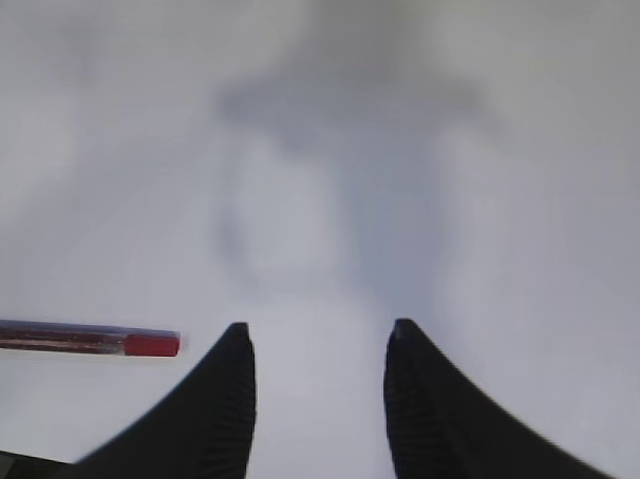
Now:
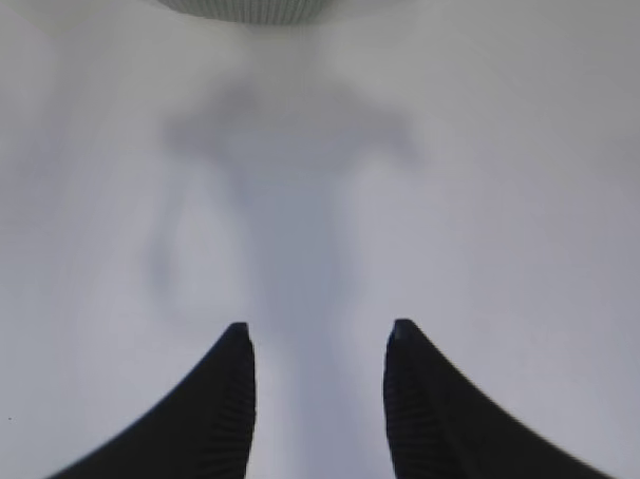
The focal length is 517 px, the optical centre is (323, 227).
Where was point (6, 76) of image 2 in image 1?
[165, 15]
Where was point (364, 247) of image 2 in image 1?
[507, 235]
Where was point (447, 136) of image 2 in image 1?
[619, 123]
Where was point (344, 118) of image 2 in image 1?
[506, 92]
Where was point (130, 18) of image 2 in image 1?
out of view
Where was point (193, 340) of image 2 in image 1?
[318, 306]
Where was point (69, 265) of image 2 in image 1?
[207, 214]
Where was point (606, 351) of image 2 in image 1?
out of view
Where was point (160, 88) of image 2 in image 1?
[314, 41]
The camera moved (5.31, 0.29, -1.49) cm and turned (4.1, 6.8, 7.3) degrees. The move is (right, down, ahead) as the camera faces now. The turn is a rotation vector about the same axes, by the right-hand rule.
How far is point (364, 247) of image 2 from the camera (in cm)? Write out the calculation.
Same point in image 1: (507, 235)
Lens distortion: small
Without the rotation = (507, 235) rotated by (-4.1, -6.8, -7.3) degrees = (443, 252)
Parallax in x = 443 - 364 = 79 px
Pixels from centre = 443 - 323 = 120 px
Depth = (focal length * move right - pixels from centre * move ahead) / parallax = (517 * 5.31 - 120 * (-1.49)) / 79 = (2745.27 - (-178.8)) / 79 = 2924.07 / 79 = 37.0 cm
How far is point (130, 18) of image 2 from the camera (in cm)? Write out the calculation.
Same point in image 1: out of view, so can't triangulate
Depth by eye: about 36.7 cm
